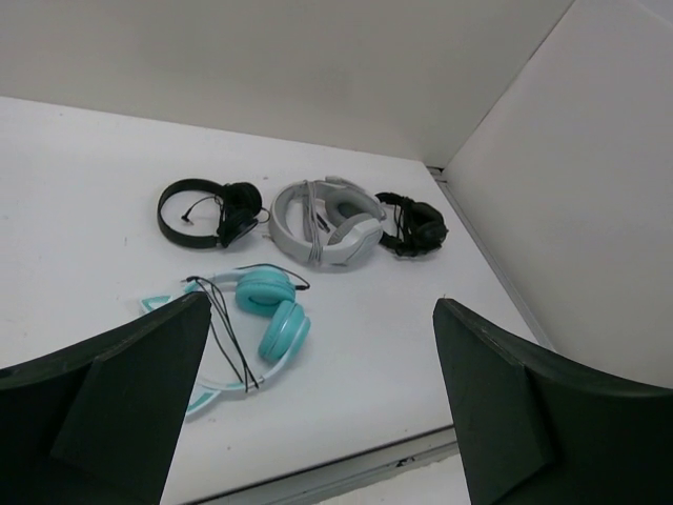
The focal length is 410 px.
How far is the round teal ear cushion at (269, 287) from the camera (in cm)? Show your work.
Real size ~ 8.7 cm
Opposite edges: (241, 308), (286, 275)
Size in pixels = sqrt((286 - 241)**2 + (308 - 275)**2) = 56 px
Depth = focal length * real size / size in pixels = 410 * 8.7 / 56 = 63.7 cm
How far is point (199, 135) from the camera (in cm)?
85.8
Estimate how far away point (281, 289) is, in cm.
59.9
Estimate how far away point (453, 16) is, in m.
0.853
